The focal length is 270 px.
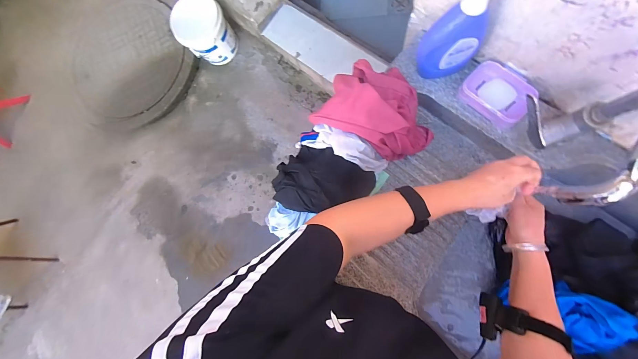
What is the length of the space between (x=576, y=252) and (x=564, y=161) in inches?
8.52

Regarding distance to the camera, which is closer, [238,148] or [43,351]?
[238,148]

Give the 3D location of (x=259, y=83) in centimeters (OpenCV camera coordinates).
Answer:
(-33.9, -55.1, 156.2)

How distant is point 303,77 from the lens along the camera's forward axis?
151.2cm

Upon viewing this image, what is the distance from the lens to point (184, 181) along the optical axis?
162.0 cm

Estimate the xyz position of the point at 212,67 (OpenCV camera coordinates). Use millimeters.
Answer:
(-619, -651, 1585)

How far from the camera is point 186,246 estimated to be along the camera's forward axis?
61.68 inches

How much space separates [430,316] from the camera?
65.5 cm

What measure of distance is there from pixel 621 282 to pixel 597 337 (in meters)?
0.11

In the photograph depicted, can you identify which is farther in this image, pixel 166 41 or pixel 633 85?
pixel 166 41

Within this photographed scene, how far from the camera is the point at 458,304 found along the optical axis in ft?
2.14

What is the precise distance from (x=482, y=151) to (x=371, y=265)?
13.98 inches

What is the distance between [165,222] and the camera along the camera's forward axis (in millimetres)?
1653

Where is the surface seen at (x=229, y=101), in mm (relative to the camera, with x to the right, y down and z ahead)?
(-518, -456, 1583)

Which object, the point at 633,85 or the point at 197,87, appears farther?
the point at 197,87

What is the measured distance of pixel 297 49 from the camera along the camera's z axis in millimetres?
1376

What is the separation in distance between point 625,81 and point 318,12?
1292 mm

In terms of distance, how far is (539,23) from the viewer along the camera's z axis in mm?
419

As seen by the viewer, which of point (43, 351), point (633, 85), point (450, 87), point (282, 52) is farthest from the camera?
point (43, 351)

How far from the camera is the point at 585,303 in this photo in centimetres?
52.3

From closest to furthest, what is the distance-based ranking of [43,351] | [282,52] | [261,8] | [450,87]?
[450,87] → [261,8] → [282,52] → [43,351]

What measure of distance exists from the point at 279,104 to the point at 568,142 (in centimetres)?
128.6

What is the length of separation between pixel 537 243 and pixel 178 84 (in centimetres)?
181.0
